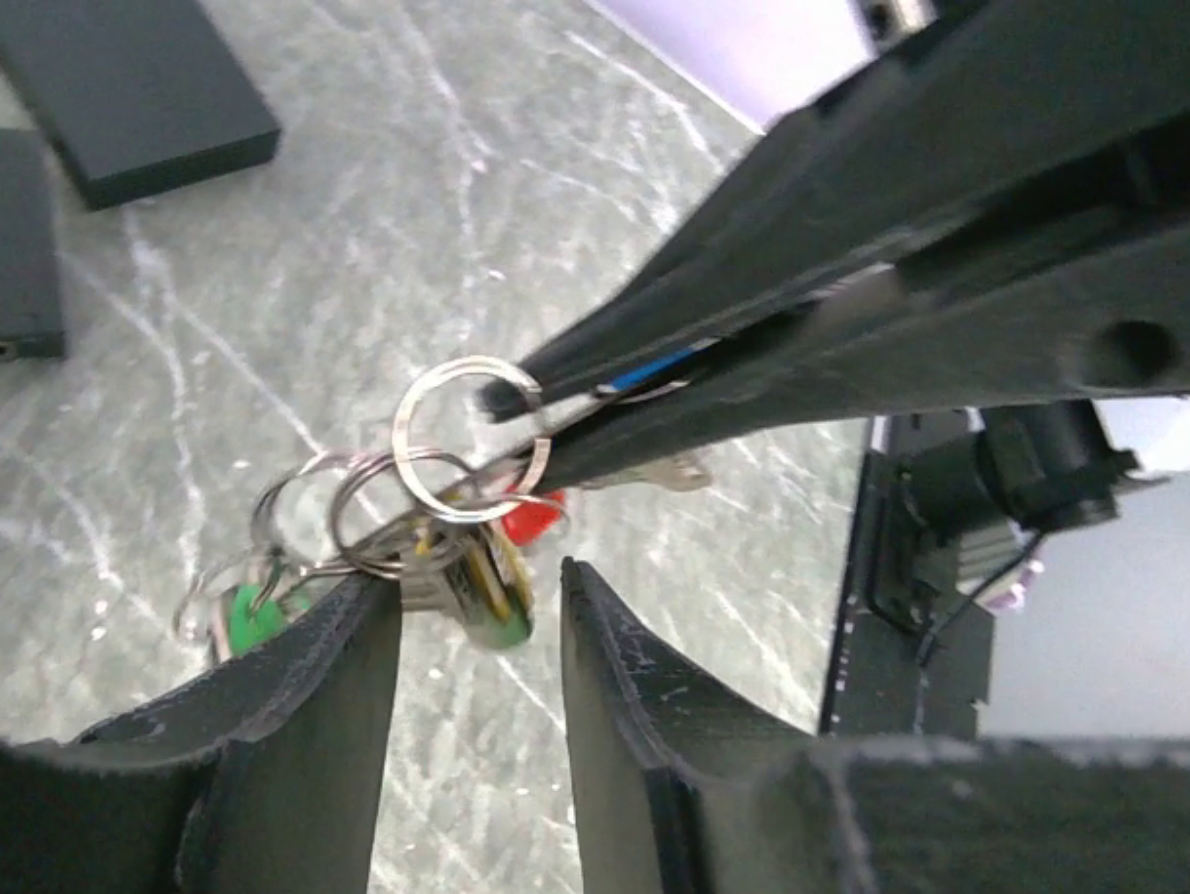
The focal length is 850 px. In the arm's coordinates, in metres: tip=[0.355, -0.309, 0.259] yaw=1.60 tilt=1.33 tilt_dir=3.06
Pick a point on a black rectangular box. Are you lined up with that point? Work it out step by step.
Black rectangular box: at (123, 69)
Where the gripper would land if lowered straight down: (480, 572)
Offset right in the image ≈ -0.108 m
Offset up in the image ≈ 0.290 m
Image right, in the arm's axes = (cos(yaw), sin(yaw)) = (cos(1.60), sin(1.60)) = (-0.029, 1.000)
Image up, in the arm's axes = (-sin(yaw), cos(yaw)) = (-1.000, -0.029)
Move = offset right · image right + offset up · image up = -0.108 · (-0.029, 1.000) + 0.290 · (-1.000, -0.029) = (-0.287, -0.116) m
New position = tip + move = (0.355, -0.309) + (-0.287, -0.116) = (0.068, -0.425) m
Distance to move = √((-0.287)² + (-0.116)²) = 0.310 m
Lined up (within 0.02 m)? 0.310 ≥ 0.02, so no
